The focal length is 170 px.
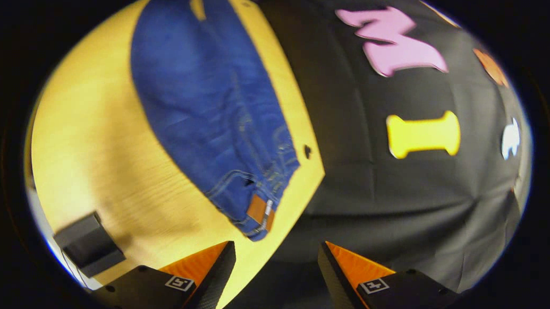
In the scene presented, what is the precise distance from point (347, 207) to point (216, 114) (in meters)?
0.73

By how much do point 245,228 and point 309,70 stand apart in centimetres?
59.8

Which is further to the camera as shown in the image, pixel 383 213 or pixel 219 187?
pixel 383 213

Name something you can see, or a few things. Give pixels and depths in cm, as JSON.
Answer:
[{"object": "waist", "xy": [259, 212], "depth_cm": 25.1}]

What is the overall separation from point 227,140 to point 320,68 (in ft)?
1.59

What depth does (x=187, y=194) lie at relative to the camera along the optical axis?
18.7cm

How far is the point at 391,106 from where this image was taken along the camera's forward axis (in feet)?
1.47

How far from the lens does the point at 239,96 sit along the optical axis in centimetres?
29.8

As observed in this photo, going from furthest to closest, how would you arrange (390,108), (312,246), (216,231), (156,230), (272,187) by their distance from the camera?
1. (312,246)
2. (390,108)
3. (272,187)
4. (216,231)
5. (156,230)

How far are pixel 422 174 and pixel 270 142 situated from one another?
0.59 m

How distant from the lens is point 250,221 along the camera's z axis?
23.3 centimetres

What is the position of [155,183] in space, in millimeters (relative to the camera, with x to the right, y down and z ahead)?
(-133, 34, 152)

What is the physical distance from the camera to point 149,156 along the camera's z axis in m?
0.15

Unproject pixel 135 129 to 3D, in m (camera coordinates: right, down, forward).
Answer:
(-0.154, -0.036, 0.139)

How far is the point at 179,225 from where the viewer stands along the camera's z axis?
0.537ft

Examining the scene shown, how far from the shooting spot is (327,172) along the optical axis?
0.70m

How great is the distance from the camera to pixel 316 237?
68.2 cm

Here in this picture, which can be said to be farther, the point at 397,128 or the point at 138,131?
the point at 397,128
